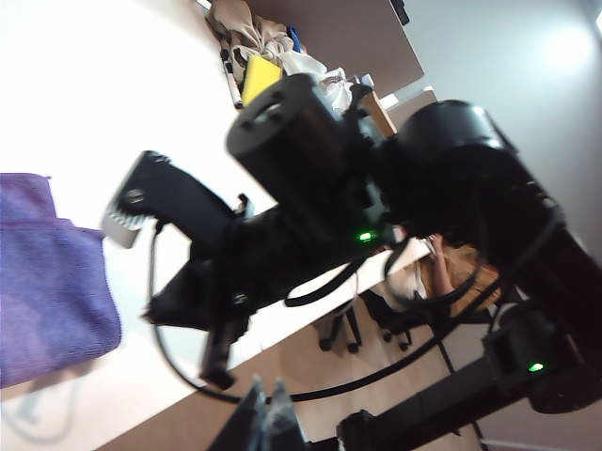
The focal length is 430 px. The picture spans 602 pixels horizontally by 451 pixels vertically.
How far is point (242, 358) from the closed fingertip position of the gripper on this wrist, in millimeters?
501

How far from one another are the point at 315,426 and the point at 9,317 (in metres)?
2.09

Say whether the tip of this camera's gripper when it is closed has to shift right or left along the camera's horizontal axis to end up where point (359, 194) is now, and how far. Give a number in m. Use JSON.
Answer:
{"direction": "right", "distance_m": 0.037}

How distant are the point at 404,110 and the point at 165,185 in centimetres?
212.2

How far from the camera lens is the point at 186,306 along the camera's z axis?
297 millimetres

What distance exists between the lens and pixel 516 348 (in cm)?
39.6

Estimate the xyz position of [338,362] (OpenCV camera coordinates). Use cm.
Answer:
(18.0, 83.9, 264.1)

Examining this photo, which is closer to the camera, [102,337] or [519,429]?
[102,337]

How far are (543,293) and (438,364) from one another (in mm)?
4675

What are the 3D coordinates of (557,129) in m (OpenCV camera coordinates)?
(2.019, -0.795, 3.492)

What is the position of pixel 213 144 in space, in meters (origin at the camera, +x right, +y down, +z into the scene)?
(-0.164, -0.141, 0.730)

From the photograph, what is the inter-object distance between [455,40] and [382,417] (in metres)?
3.76

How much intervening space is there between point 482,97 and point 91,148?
3701 millimetres

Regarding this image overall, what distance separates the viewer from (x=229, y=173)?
0.74 metres

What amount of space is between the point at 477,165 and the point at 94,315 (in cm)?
33.3

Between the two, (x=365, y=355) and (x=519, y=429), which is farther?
(x=519, y=429)

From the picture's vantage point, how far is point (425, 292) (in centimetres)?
239.1

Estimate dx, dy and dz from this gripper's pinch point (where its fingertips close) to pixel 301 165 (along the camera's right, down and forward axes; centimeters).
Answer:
(0.5, -6.9, 12.1)

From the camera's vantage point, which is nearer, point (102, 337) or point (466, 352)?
point (102, 337)

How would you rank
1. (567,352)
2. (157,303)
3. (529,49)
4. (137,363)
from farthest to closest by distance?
(529,49) → (137,363) → (567,352) → (157,303)

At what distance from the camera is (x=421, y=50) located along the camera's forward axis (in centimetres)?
370.7

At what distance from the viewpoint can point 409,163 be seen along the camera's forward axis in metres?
0.23

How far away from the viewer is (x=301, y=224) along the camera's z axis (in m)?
0.25

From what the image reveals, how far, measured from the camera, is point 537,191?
0.23 metres

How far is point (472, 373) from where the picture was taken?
1.432ft

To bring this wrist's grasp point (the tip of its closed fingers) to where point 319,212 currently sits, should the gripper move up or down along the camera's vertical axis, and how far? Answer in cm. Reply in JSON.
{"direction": "up", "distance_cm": 4.6}

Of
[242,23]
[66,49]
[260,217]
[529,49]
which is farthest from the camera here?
[529,49]
